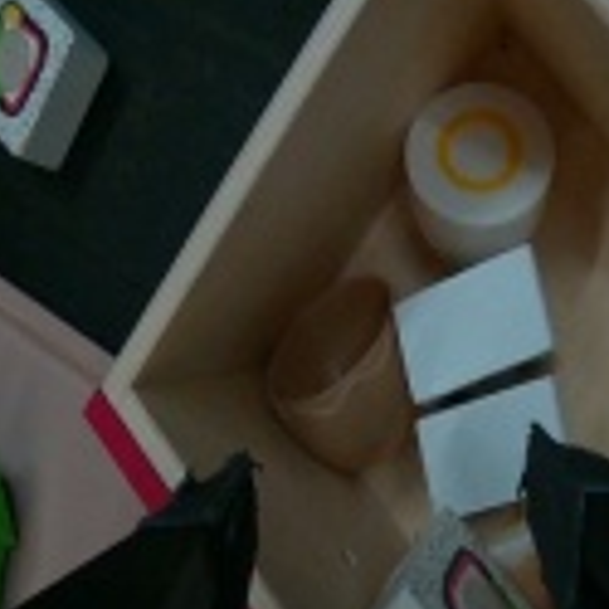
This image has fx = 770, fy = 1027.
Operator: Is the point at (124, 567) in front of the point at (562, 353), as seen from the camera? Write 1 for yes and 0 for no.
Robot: 1
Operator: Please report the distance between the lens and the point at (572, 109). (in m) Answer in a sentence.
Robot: Relative to the camera, the point at (572, 109) sits at a depth of 0.227 meters.
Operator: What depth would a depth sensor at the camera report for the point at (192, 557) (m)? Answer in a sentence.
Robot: Seen from the camera, the point at (192, 557) lies at a depth of 0.104 meters.
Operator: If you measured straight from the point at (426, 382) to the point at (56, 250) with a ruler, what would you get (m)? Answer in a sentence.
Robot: The point at (426, 382) and the point at (56, 250) are 0.147 meters apart.
